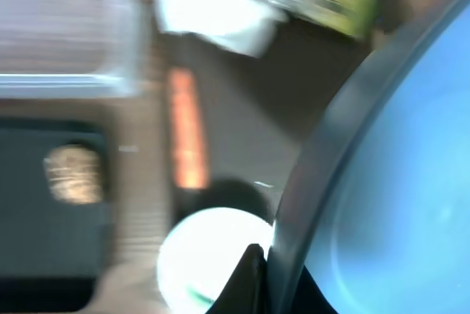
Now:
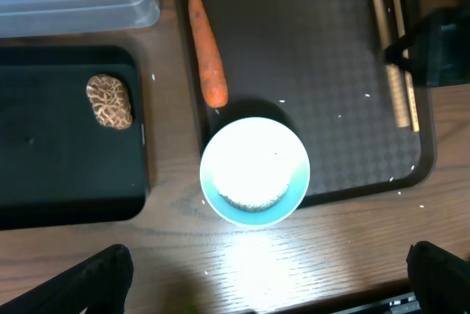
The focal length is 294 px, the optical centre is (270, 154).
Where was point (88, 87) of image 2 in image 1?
[47, 160]
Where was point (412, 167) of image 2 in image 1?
hidden
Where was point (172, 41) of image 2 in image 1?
[149, 112]
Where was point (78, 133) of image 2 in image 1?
[36, 204]
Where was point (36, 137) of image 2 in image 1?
out of view
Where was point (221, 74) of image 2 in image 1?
[198, 155]
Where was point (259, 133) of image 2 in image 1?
[232, 220]
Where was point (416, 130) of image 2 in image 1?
hidden
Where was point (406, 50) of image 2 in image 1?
hidden
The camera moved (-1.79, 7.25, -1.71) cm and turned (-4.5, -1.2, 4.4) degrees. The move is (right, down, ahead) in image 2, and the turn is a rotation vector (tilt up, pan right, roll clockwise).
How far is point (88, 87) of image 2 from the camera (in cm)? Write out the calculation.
Match in image 1: (47, 160)
Lens distortion: small
Without the rotation = (47, 160) rotated by (4.5, 1.2, -4.4) degrees = (57, 154)
Shift in y = 154 − 87 = 67 px
Pixels from centre = 154 − 154 = 0 px
Depth = (focal length × move down − pixels from centre × move ahead) / shift = (294 × 7.25 − 0 × (-1.71)) / 67 = (2131.5 − 0) / 67 = 2131.5 / 67 = 31.8 cm
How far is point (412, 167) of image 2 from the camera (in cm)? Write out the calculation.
Match in image 1: hidden, so can't triangulate
Depth ≈ 39.3 cm
